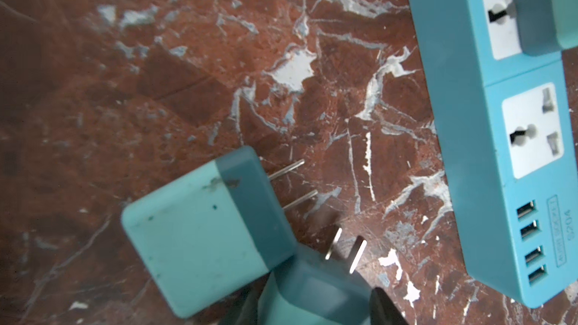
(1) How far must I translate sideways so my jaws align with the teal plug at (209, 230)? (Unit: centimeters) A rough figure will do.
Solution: Left by 3 centimeters
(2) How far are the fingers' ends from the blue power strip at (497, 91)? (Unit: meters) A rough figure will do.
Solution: Approximately 0.11 meters
